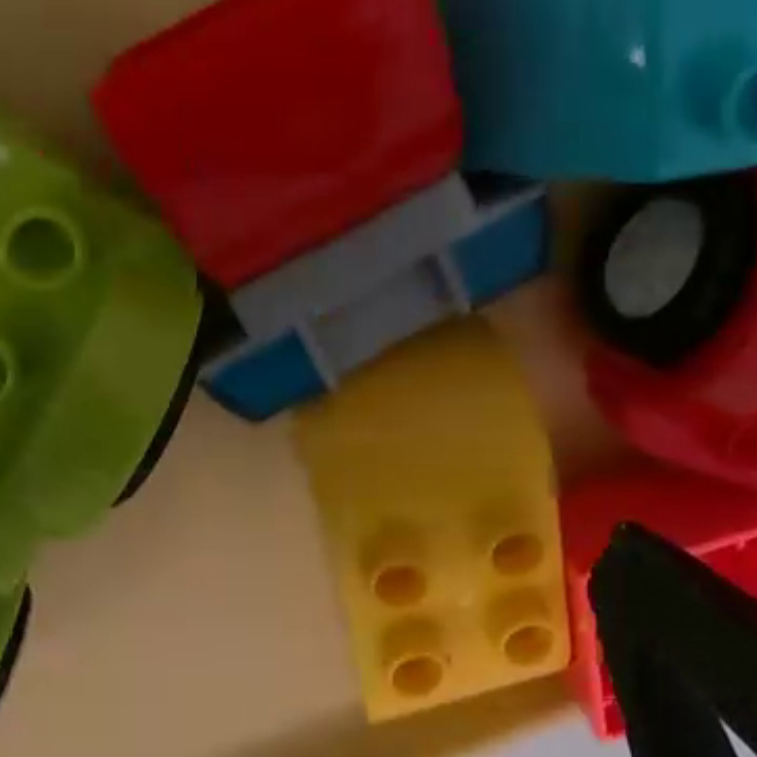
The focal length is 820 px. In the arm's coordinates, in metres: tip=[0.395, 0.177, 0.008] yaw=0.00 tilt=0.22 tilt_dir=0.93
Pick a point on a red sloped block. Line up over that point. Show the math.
Red sloped block: at (293, 107)
Going straight down, the gripper lands at: (240, 446)
Error right in the picture ≈ 0.003 m
Error up in the picture ≈ 0.053 m
Picture right, in the arm's axes = (cos(yaw), sin(yaw)) = (cos(0.00), sin(0.00)) = (1.000, 0.000)
Picture up, in the arm's axes = (-sin(yaw), cos(yaw)) = (0.000, 1.000)
Move = error right * picture right + error up * picture up = 0.003 * (1.000, 0.000) + 0.053 * (0.000, 1.000) = (0.003, 0.053) m
New position = tip + move = (0.395, 0.177) + (0.003, 0.053) = (0.398, 0.230) m
Distance to move = sqrt(0.003^2 + 0.053^2) = 0.053 m
Lined up before the move (within 0.02 m)? 0.053 >= 0.02, so no
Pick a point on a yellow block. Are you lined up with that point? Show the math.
Yellow block: at (427, 452)
Going straight down, the gripper lands at: (240, 446)
Error right in the picture ≈ 0.023 m
Error up in the picture ≈ 0.006 m
Picture right, in the arm's axes = (cos(yaw), sin(yaw)) = (cos(0.00), sin(0.00)) = (1.000, 0.000)
Picture up, in the arm's axes = (-sin(yaw), cos(yaw)) = (0.000, 1.000)
Move = error right * picture right + error up * picture up = 0.023 * (1.000, 0.000) + 0.006 * (0.000, 1.000) = (0.023, 0.006) m
New position = tip + move = (0.395, 0.177) + (0.023, 0.006) = (0.418, 0.183) m
Distance to move = sqrt(0.023^2 + 0.006^2) = 0.024 m
Lined up (within 0.02 m)? 0.024 >= 0.02, so no
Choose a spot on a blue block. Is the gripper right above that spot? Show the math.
Blue block: at (628, 3)
Going straight down, the gripper lands at: (240, 446)
Error right in the picture ≈ 0.036 m
Error up in the picture ≈ 0.063 m
Picture right, in the arm's axes = (cos(yaw), sin(yaw)) = (cos(0.00), sin(0.00)) = (1.000, 0.000)
Picture up, in the arm's axes = (-sin(yaw), cos(yaw)) = (0.000, 1.000)
Move = error right * picture right + error up * picture up = 0.036 * (1.000, 0.000) + 0.063 * (0.000, 1.000) = (0.036, 0.063) m
New position = tip + move = (0.395, 0.177) + (0.036, 0.063) = (0.431, 0.240) m
Distance to move = sqrt(0.036^2 + 0.063^2) = 0.073 m
Lined up (within 0.02 m)? 0.073 >= 0.02, so no
